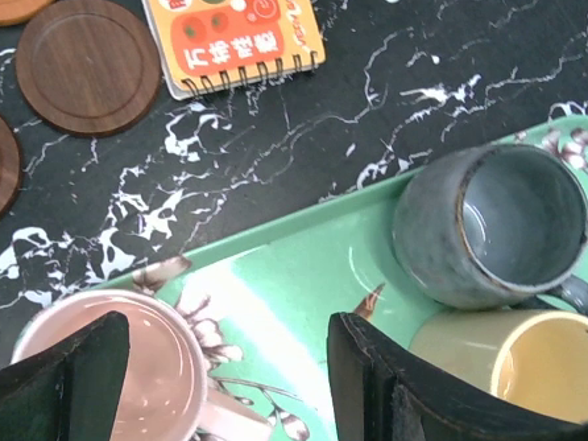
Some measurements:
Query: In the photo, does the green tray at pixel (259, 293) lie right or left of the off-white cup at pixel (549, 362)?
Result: left
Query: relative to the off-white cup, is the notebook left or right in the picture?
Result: left
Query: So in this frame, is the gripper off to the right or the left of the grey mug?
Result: left
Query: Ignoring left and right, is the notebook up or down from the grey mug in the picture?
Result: up
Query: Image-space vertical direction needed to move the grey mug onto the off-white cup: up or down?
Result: down
